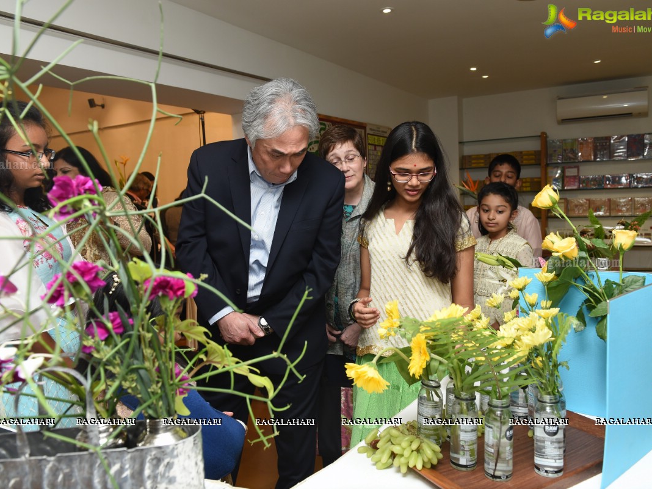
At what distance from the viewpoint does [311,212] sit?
1826 mm

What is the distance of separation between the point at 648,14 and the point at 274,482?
445 cm

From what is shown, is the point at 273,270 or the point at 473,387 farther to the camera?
the point at 273,270

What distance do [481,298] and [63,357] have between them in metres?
2.36

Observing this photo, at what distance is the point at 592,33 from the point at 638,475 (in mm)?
4697

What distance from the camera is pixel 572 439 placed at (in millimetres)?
1140

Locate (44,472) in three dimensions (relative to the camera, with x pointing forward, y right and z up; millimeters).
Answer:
(573, -296, -240)

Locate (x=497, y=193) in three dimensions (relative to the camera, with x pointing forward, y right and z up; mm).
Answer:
(3075, 962, 285)

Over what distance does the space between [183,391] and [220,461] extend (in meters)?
0.89

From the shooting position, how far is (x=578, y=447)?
1.10 metres

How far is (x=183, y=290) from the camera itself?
0.62 metres

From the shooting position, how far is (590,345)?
1282mm

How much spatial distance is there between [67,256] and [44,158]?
1.17 feet

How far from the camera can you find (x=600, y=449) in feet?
3.59

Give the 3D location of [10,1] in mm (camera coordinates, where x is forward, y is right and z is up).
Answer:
(2804, -1622, 1250)

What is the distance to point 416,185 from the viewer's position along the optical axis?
6.00 feet

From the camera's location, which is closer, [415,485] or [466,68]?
[415,485]

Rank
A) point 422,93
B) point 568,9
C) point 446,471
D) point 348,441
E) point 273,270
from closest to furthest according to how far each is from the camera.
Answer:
point 446,471 < point 273,270 < point 348,441 < point 568,9 < point 422,93

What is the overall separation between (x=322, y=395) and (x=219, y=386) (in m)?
0.68

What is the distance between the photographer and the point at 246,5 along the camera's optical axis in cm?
388

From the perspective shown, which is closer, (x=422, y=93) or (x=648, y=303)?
(x=648, y=303)

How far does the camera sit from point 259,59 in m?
4.55

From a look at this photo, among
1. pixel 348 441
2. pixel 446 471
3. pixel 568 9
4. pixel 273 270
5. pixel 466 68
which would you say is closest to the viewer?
pixel 446 471
